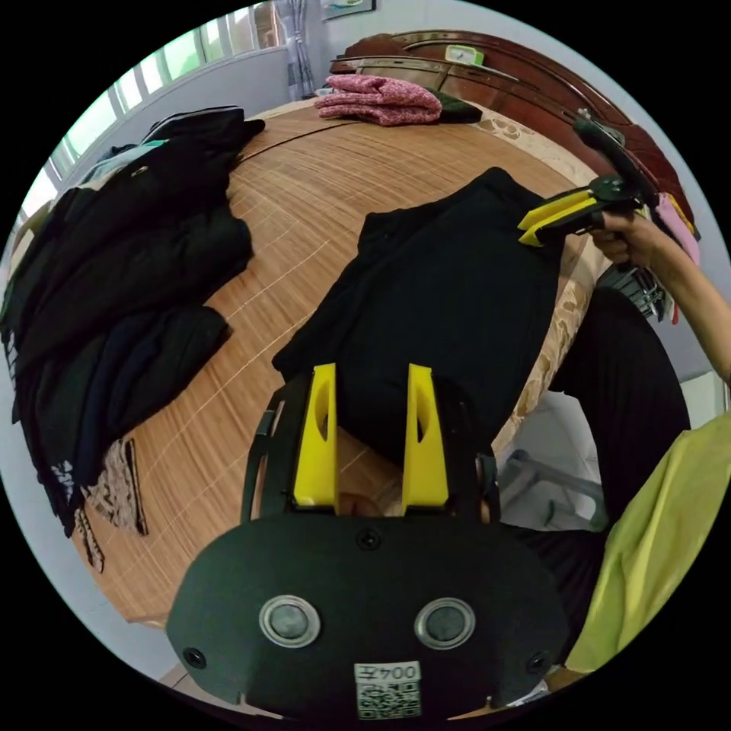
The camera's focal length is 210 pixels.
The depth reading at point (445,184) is 0.30 m.
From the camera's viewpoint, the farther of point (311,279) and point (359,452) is point (311,279).
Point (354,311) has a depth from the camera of 0.21 m.
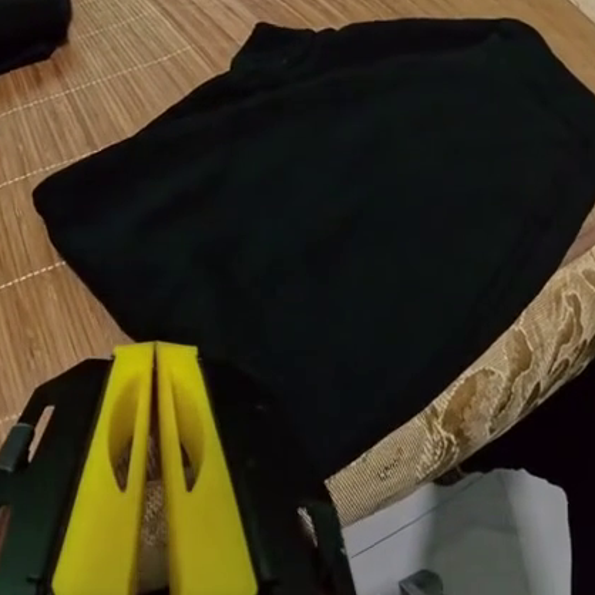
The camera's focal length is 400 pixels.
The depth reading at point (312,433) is 0.18 m.
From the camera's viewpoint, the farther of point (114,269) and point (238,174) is point (238,174).
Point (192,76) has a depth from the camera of 0.27 m.
